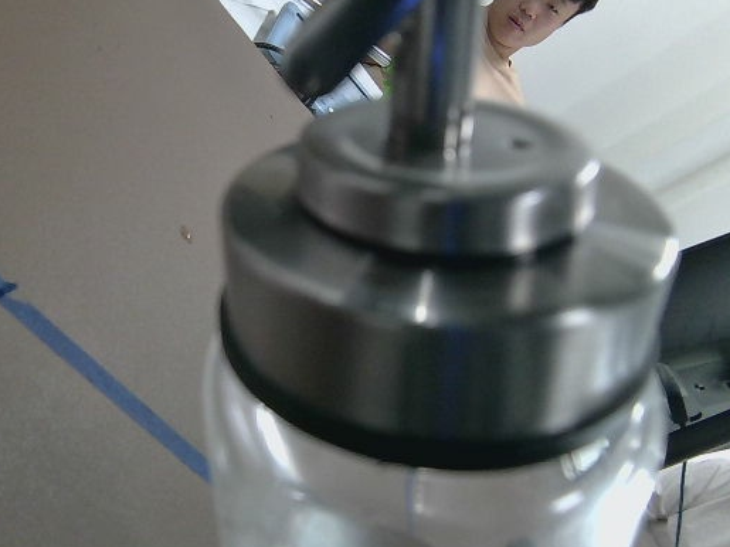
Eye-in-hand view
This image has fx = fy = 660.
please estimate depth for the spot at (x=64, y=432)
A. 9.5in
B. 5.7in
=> A. 9.5in
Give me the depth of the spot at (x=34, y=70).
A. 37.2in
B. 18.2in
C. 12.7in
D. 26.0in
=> C. 12.7in
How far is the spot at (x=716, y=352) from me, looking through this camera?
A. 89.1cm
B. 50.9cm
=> A. 89.1cm
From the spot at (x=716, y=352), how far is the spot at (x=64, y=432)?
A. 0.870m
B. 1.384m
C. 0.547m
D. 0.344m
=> A. 0.870m
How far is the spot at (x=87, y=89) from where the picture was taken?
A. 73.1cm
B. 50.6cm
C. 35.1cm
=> C. 35.1cm
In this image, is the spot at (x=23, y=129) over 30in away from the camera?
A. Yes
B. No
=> B. No
